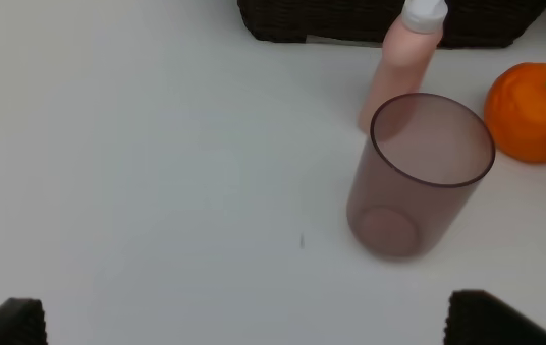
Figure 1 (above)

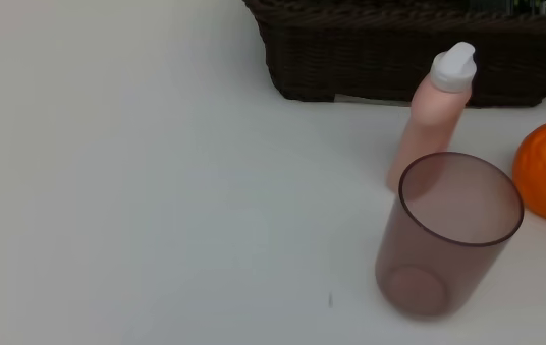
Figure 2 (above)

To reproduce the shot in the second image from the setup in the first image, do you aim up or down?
up
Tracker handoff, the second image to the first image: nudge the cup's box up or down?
up
